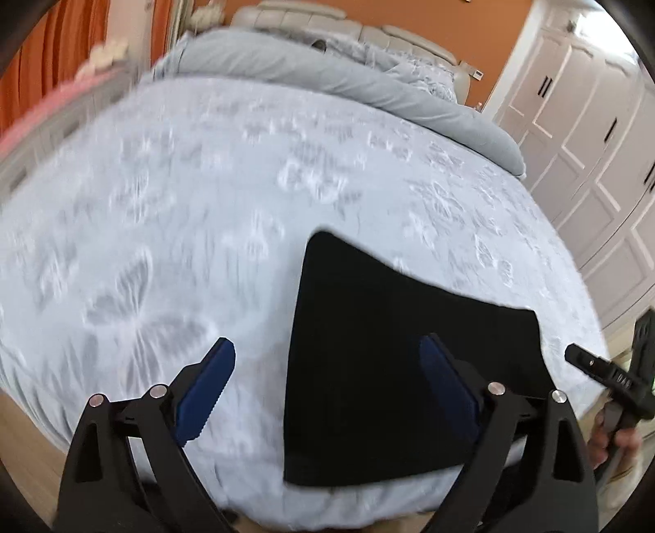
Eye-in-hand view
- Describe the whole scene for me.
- A bedroom is seen through a wide-angle lens, with a black gripper with blue pads reaching in from the bottom edge. A black piece of fabric lies on a large bed with a pale patterned cover, and a second black device is held by a hand at the right. Behind the bed are a cream headboard and an orange wall, with white cupboards on the right and orange curtains on the left.
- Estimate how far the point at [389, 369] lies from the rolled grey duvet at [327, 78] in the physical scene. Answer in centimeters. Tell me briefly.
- I'd say 97.7 cm.
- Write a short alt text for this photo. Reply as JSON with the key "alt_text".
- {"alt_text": "Wide-angle view from a gripper over a bed with a pale butterfly-patterned cover and a black cloth lying on it"}
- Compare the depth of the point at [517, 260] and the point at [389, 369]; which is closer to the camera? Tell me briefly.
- I'd say the point at [389, 369].
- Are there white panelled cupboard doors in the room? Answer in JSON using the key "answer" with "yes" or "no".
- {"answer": "yes"}
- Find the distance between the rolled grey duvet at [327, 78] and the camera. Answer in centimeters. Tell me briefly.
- Depth: 76.1 cm.
